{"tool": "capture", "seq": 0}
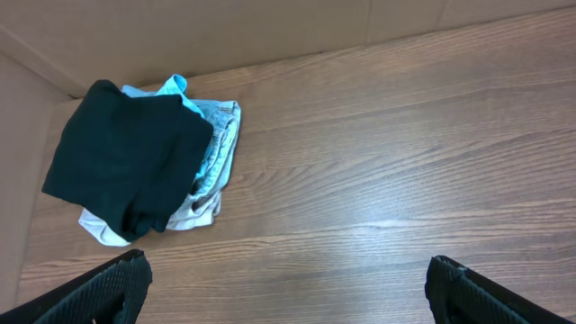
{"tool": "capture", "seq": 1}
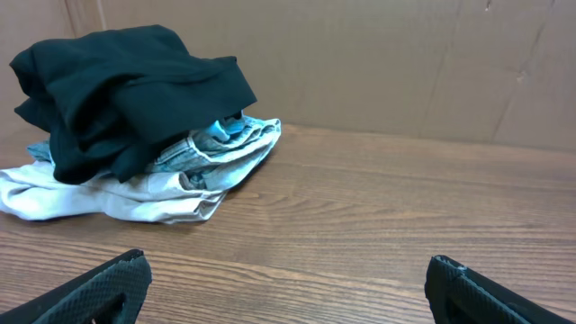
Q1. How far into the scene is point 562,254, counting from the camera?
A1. 338 millimetres

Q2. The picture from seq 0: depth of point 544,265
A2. 453 millimetres

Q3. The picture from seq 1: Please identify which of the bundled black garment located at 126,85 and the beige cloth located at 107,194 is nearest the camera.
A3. the bundled black garment

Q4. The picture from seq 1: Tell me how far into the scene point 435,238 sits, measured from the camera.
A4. 349 millimetres

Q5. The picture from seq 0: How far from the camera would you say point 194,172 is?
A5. 462 millimetres

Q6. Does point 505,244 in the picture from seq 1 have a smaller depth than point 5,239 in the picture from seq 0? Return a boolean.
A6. true

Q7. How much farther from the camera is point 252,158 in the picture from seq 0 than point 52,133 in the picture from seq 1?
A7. 302 millimetres

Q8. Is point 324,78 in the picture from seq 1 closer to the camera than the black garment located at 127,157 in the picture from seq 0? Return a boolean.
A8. false

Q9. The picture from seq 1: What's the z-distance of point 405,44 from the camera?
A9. 526 millimetres

